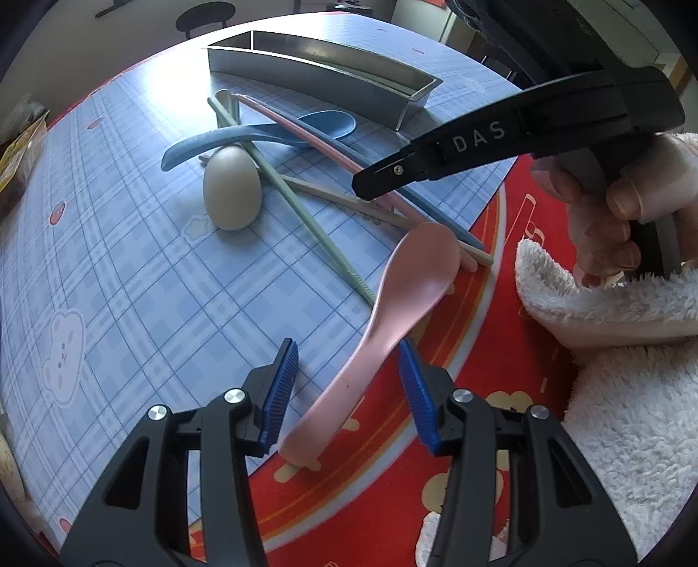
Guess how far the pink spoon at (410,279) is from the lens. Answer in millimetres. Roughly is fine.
In camera coordinates, the pink spoon at (410,279) has a depth of 134 millimetres.
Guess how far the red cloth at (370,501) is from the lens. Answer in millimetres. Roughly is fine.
In camera coordinates, the red cloth at (370,501) has a depth of 102 millimetres.
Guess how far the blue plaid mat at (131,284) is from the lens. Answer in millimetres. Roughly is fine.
In camera coordinates, the blue plaid mat at (131,284) has a depth of 124 millimetres.
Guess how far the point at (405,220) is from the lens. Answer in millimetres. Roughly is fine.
In camera coordinates, the point at (405,220) has a depth of 168 millimetres.
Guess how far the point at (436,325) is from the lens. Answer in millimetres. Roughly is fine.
In camera coordinates, the point at (436,325) has a depth of 148 millimetres.
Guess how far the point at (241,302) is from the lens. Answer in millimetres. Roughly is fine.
In camera coordinates, the point at (241,302) has a depth of 134 millimetres.
